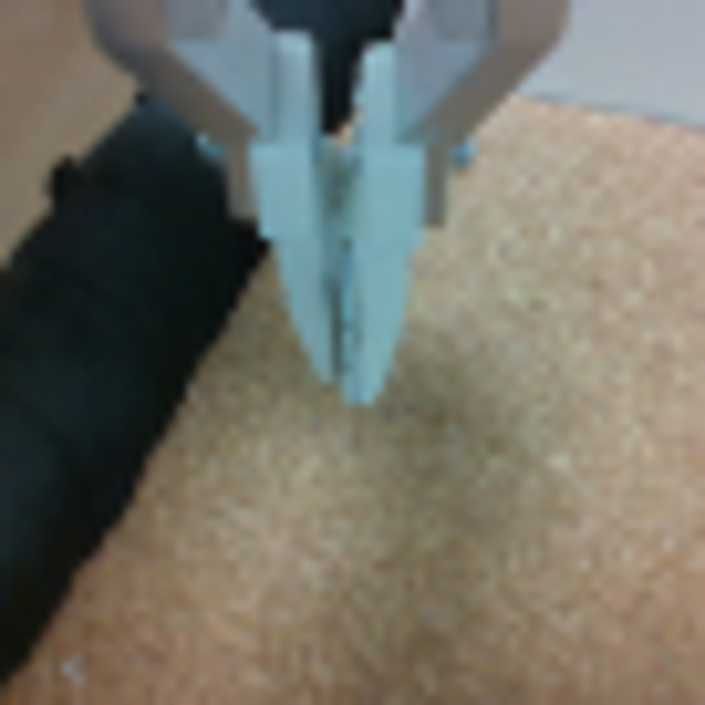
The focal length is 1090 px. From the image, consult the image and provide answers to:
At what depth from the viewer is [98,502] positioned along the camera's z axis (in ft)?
0.97

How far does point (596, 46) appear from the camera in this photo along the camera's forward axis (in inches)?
16.02

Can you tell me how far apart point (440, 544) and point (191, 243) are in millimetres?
116

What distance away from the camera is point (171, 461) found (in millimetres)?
325

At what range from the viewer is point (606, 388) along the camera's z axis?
1.113ft

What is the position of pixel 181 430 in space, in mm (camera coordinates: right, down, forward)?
(-52, 24, 333)

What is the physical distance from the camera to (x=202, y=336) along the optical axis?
1.107ft

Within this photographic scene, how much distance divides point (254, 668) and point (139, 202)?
137 millimetres

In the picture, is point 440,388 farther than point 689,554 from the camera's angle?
Yes

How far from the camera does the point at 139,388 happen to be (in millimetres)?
309

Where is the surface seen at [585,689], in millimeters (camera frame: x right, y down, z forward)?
(59, 85, 276)

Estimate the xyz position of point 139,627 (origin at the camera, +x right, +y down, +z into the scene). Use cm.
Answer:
(-5.6, 7.3, 29.2)

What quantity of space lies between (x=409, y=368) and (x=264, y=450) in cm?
5.4

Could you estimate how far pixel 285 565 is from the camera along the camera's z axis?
0.30 meters

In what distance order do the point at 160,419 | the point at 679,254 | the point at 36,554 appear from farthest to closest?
1. the point at 679,254
2. the point at 160,419
3. the point at 36,554

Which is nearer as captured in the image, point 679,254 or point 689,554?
point 689,554

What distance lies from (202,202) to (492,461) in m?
0.12

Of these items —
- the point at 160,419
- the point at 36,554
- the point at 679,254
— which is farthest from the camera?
the point at 679,254

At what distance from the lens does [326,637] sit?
289mm

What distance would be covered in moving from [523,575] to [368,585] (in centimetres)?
4.2

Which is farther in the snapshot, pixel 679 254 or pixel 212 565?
pixel 679 254

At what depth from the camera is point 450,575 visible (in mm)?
299

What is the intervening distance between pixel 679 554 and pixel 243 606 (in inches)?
4.70
